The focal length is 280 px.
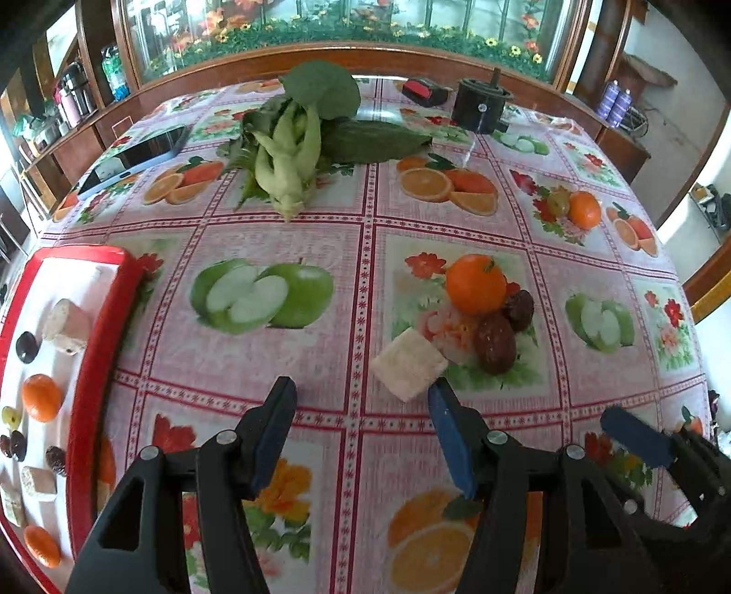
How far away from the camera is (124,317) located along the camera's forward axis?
0.418ft

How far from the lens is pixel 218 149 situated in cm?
21.6

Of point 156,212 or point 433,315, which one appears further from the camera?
point 156,212

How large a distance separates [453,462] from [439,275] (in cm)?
10.9

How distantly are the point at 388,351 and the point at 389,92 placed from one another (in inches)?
14.50

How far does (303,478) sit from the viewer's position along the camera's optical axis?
0.108 metres

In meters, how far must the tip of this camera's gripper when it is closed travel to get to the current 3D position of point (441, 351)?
0.043

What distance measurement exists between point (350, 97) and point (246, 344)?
0.244 metres

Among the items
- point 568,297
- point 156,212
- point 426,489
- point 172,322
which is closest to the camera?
point 426,489

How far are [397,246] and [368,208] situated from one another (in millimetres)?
39

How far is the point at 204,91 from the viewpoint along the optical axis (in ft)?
1.063

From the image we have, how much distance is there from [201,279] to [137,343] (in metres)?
0.059

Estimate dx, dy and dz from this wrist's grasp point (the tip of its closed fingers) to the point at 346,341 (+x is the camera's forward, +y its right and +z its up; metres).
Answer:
(0.008, -0.008, 0.019)

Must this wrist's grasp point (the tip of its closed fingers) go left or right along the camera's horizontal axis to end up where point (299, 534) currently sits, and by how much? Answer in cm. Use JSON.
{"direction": "left", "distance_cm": 2.8}

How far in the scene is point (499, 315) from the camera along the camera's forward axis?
0.134 m

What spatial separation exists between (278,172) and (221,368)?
11.9cm

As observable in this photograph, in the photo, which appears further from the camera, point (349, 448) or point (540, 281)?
point (540, 281)

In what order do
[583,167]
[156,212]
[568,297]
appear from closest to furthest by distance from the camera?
[568,297], [156,212], [583,167]

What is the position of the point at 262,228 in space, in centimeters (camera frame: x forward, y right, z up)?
(17.3, -6.7, 5.4)

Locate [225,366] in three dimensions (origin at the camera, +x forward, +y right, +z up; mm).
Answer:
(130, -70, -29)

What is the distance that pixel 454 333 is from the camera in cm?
14.4

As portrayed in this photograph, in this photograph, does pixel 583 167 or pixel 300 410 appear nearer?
pixel 300 410

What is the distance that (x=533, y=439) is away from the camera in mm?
118

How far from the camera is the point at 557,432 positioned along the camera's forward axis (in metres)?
0.119

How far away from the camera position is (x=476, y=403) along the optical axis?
127mm

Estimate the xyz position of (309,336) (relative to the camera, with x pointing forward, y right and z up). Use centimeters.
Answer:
(13.9, -2.7, -1.3)

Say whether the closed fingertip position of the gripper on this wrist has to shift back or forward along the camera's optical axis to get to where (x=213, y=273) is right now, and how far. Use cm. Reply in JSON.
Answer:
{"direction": "forward", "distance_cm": 2.5}
